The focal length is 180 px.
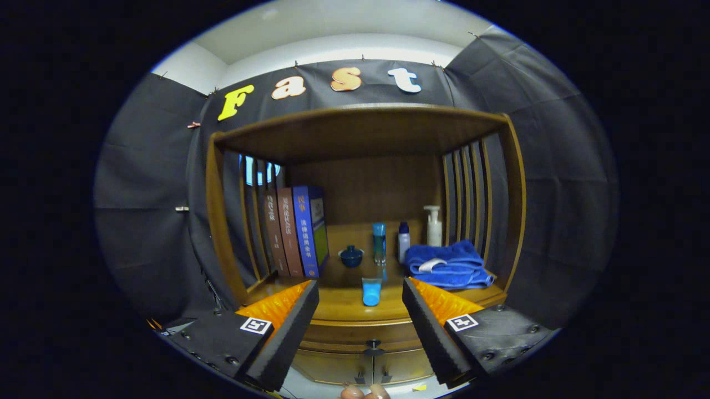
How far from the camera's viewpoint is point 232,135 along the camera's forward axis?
0.738 ft

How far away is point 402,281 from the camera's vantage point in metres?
0.381

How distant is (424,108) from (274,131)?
23.6 centimetres

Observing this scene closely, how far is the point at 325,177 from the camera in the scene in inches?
23.17

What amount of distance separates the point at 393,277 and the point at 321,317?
215 millimetres

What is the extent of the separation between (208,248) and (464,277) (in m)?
1.368

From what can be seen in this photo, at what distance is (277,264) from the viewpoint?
430 millimetres

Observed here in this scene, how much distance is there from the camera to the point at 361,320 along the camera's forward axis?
0.252 meters

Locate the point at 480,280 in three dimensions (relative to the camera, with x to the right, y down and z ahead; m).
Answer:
(0.244, 0.170, 0.278)

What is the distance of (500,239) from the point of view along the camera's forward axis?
0.798m

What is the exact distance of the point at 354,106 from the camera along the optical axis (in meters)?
0.214

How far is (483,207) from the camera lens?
1.205ft

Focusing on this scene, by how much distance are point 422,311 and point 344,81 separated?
1.283 meters

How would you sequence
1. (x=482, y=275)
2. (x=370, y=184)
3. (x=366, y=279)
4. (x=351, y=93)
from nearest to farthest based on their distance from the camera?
(x=482, y=275) → (x=366, y=279) → (x=370, y=184) → (x=351, y=93)

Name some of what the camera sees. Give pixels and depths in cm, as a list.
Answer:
- folded blue towel (449,265): 31.7 cm
- white pump bottle (433,226): 48.9 cm
- cabinet (222,221): 25.5 cm
- tall teal bottle (379,243): 49.7 cm
- small dark blue lidded bowl (351,255): 47.8 cm
- light blue tube (370,290): 31.8 cm

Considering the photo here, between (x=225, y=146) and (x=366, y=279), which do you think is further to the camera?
(x=366, y=279)

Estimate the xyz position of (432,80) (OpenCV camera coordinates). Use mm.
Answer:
(519, -1029, 899)

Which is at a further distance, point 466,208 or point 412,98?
point 412,98
